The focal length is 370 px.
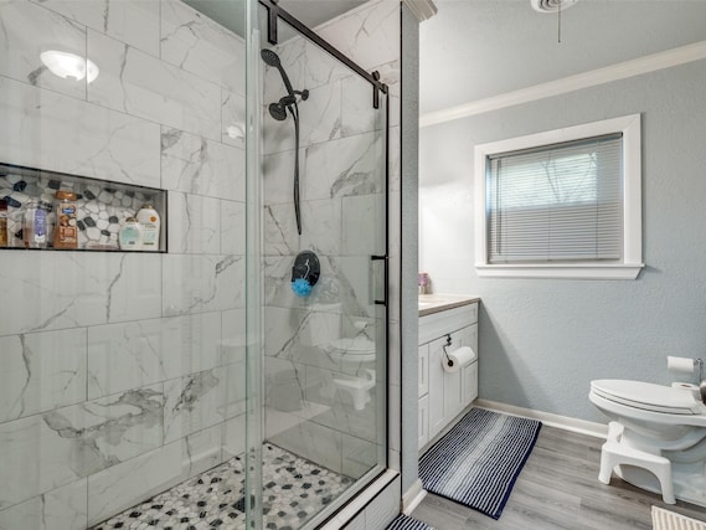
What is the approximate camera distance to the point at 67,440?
142 cm

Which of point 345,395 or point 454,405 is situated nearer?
point 345,395

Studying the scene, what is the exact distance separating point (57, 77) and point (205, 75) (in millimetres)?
614

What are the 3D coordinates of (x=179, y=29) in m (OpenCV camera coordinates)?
(-0.82, -1.11, 1.75)

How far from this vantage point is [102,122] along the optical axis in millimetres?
1497

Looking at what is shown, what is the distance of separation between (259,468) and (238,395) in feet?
2.03

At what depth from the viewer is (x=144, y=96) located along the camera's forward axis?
163 centimetres

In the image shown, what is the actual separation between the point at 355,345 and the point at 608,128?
7.02 ft

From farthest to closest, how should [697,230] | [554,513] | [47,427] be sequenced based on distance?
[697,230] > [554,513] > [47,427]

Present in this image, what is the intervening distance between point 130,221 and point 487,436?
2.36m

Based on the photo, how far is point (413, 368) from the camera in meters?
1.74

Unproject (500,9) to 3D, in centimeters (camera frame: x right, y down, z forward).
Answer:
(73, -126, 180)

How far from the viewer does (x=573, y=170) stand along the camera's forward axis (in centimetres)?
249

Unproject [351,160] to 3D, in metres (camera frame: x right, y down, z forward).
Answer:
(0.00, -0.47, 1.66)

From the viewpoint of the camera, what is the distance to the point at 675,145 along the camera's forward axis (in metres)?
2.14

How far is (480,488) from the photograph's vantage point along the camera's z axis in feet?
6.00

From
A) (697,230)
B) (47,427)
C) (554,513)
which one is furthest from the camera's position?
(697,230)

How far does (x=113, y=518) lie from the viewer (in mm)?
1528

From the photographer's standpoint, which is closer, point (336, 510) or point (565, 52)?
point (336, 510)

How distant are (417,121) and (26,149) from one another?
1.54 m

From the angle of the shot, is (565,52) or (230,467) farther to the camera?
(565,52)

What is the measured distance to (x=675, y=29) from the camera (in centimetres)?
193

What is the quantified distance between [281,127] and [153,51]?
697mm
